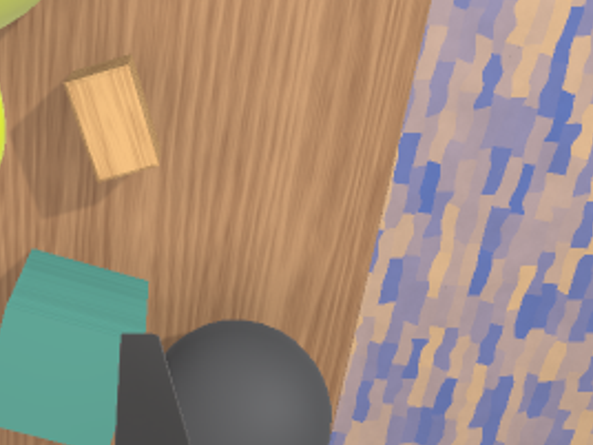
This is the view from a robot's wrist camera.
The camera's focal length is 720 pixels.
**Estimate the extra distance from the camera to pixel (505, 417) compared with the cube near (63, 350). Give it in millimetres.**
1109 mm.

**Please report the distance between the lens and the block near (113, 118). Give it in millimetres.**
220 mm.

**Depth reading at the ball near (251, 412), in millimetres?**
227 mm.

